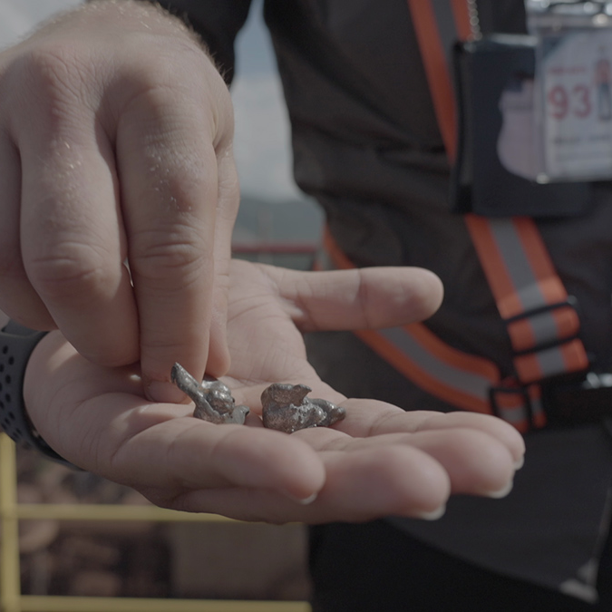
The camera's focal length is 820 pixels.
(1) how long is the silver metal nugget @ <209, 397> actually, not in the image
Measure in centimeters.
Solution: 3.1 cm
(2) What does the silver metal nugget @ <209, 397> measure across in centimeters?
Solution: 1.6 cm
